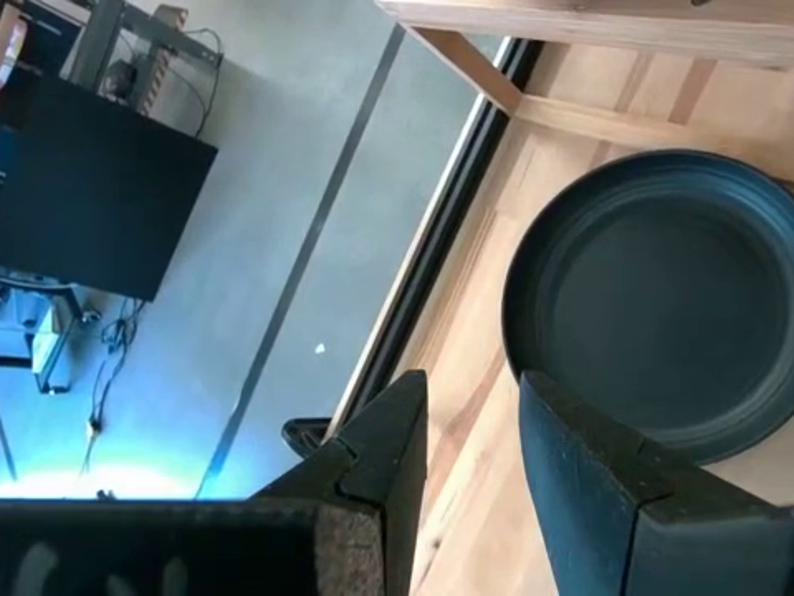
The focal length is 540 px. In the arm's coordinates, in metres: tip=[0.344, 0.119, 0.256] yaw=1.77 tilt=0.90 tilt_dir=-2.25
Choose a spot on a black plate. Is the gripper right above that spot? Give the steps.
Black plate: at (670, 288)
Where the gripper would land: (731, 439)
Gap right in the picture ≈ -0.023 m
Gap up in the picture ≈ 0.094 m
Picture right, in the arm's axes = (cos(yaw), sin(yaw)) = (cos(1.77), sin(1.77)) = (-0.198, 0.980)
Picture up, in the arm's axes = (-sin(yaw), cos(yaw)) = (-0.980, -0.198)
Move = gap right × picture right + gap up × picture up = -0.023 × (-0.198, 0.980) + 0.094 × (-0.980, -0.198) = (-0.088, -0.041) m
Target = tip + move = (0.344, 0.119) + (-0.088, -0.041) = (0.256, 0.078) m
Length of the move = √((-0.088)² + (-0.041)²) = 0.097 m
Lined up (within 0.02 m)? 0.097 ≥ 0.02, so no
